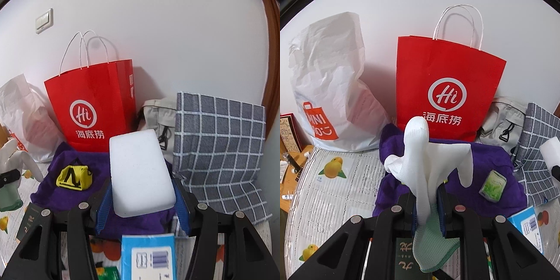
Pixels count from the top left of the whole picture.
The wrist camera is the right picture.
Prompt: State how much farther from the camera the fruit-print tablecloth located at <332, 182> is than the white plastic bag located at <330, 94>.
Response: 8 centimetres.

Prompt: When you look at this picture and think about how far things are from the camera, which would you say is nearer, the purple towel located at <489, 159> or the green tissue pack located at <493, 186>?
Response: The green tissue pack.

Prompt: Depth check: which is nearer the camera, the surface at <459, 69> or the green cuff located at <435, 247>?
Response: The green cuff located at <435, 247>.

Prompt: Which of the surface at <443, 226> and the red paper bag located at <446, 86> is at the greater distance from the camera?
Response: The red paper bag located at <446, 86>.

